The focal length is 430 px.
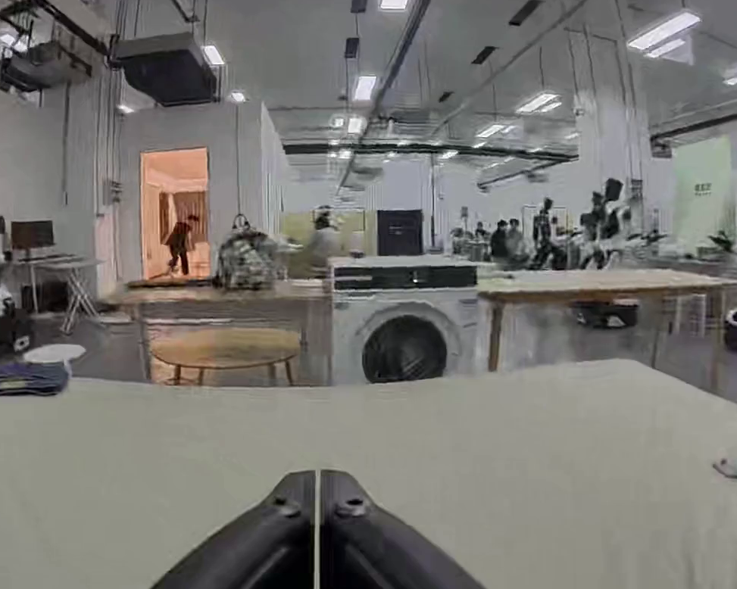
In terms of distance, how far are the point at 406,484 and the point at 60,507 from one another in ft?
1.822

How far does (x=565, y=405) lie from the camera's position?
0.976 meters

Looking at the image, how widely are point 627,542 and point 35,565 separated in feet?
2.587

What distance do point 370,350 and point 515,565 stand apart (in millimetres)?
1265

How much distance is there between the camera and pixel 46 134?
4.851m

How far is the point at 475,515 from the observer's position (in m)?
0.587

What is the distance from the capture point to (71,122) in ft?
16.451

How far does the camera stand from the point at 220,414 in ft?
3.047

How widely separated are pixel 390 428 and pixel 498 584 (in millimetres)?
477

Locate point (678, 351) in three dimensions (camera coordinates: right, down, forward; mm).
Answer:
(2768, 512, 3226)

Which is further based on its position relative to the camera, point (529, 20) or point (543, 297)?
point (529, 20)

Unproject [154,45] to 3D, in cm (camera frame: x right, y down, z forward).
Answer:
(-259.4, -316.1, 435.7)

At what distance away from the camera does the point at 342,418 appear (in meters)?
0.950

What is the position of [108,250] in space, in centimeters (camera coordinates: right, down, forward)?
(-387.3, -64.8, 565.1)

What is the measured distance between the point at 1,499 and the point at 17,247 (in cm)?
517.6

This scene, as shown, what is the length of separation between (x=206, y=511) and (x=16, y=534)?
29.1cm

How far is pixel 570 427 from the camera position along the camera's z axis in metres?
0.855

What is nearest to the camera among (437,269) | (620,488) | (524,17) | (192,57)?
(620,488)

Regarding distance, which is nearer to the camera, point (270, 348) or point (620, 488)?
point (620, 488)

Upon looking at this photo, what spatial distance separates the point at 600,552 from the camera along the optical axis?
0.471 meters

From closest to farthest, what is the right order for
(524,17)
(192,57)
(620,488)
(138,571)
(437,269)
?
(138,571), (620,488), (437,269), (192,57), (524,17)

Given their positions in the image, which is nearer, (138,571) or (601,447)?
(138,571)

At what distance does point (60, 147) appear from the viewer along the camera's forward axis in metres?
5.014
